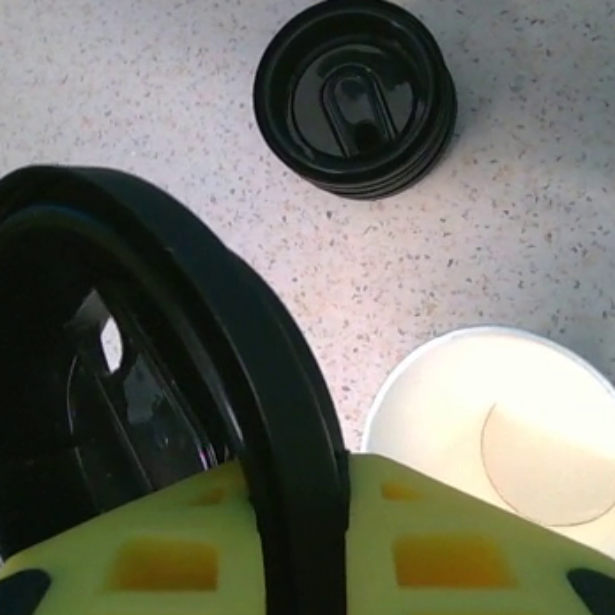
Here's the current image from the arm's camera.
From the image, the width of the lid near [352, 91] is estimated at 9.6 centimetres.
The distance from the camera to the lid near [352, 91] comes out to 33.3 centimetres.
